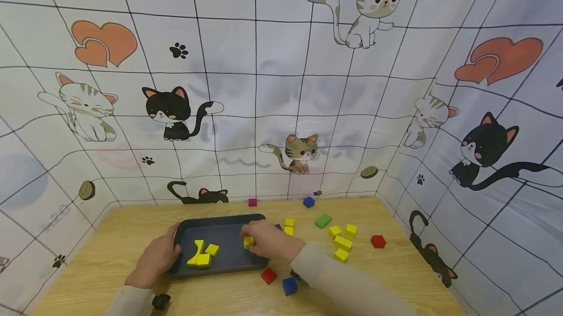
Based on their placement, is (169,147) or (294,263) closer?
(294,263)

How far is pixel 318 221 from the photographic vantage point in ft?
2.324

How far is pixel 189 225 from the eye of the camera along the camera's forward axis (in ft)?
2.277

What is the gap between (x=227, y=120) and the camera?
0.575m

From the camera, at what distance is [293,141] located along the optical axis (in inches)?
25.03

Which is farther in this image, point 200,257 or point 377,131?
point 377,131

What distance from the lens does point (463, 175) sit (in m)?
0.454

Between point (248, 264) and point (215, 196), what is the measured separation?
288 millimetres

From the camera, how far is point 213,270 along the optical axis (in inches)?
21.74

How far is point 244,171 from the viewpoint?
27.23 inches

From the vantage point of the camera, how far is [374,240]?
25.20 inches

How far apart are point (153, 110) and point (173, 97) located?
6.6cm

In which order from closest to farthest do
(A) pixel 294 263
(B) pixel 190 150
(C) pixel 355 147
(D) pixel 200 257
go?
(A) pixel 294 263, (D) pixel 200 257, (B) pixel 190 150, (C) pixel 355 147

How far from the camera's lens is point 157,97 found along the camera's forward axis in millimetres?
504

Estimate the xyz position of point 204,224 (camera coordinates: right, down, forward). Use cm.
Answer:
(-24.2, 24.3, 69.1)

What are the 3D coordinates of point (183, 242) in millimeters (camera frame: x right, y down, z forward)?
(-280, 274, 617)

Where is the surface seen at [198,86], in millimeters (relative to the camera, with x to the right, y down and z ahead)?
(-195, -197, 511)

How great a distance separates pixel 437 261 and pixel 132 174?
36.15 inches

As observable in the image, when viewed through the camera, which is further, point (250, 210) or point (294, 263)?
point (250, 210)

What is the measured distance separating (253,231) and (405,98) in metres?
0.568

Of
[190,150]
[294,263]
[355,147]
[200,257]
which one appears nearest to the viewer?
[294,263]

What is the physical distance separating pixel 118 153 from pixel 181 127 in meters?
0.209

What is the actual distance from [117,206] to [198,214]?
0.272 m
